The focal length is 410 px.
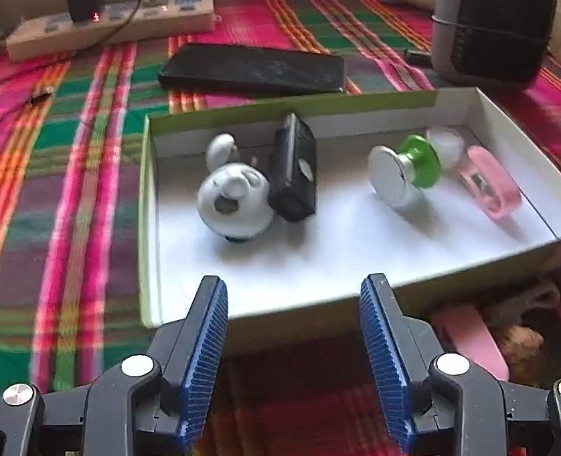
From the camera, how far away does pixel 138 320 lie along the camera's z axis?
187mm

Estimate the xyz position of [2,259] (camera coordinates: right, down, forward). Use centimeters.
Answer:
(-16.4, 2.3, 20.4)

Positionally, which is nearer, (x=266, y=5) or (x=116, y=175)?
(x=116, y=175)

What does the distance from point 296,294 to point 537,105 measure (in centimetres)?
32.1

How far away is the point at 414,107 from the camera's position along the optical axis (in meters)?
0.275

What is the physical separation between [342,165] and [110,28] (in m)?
0.313

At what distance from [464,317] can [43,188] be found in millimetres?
259

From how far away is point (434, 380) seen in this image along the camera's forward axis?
77mm

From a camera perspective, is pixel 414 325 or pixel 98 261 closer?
pixel 414 325

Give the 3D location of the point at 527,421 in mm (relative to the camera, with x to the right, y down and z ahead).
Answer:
(48, 40, 65)

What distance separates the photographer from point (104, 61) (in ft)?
1.220

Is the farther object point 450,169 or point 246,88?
point 246,88

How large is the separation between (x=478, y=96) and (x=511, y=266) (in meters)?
0.156

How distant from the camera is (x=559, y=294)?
0.647ft

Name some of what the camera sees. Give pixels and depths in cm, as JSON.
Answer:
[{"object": "power strip", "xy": [112, 27], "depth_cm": 38.6}, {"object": "black phone", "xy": [252, 67], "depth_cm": 33.3}, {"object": "white box tray", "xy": [508, 129], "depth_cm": 25.0}, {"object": "pink case", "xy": [490, 181], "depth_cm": 22.4}, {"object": "white panda toy", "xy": [232, 198], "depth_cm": 21.4}, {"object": "small white jar", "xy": [446, 144], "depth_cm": 25.3}]

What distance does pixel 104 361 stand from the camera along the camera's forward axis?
0.171m

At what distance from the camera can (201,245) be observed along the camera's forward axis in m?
0.216

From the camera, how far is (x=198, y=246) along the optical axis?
0.706 ft
